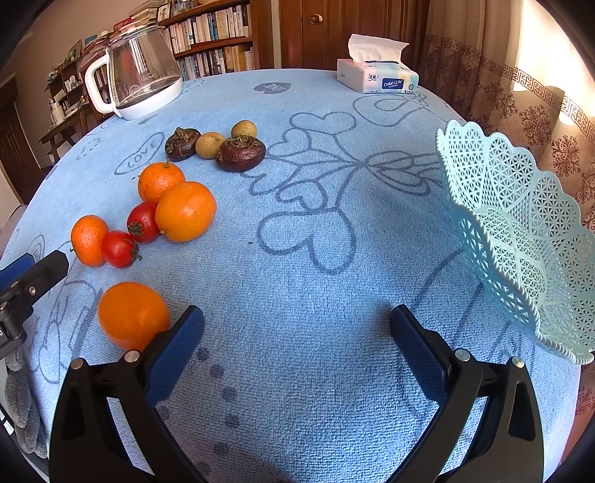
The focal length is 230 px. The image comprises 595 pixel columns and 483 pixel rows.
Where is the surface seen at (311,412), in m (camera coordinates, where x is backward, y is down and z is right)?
(-0.083, 0.077, 0.008)

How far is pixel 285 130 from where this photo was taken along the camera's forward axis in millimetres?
217

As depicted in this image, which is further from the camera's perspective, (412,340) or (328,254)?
(328,254)

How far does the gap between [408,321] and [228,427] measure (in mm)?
96

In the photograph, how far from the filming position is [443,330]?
102mm

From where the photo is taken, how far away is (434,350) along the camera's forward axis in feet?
0.22

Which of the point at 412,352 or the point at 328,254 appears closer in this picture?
the point at 412,352

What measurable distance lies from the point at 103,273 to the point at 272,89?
1.131ft

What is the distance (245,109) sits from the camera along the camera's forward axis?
257mm

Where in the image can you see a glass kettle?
(139, 76)

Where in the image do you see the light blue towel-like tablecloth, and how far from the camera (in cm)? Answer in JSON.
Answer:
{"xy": [298, 230], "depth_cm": 14.3}

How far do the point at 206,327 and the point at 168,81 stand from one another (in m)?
0.45

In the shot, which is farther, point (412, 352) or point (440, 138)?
point (440, 138)

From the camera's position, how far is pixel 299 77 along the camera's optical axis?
0.35 metres

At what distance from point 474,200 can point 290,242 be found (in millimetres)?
167

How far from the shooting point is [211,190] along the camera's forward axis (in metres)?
0.17

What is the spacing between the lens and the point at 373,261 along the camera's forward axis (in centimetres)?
12.9

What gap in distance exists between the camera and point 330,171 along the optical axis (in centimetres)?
17.6

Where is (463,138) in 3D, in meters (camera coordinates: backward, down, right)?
(-0.143, -0.092, 0.147)
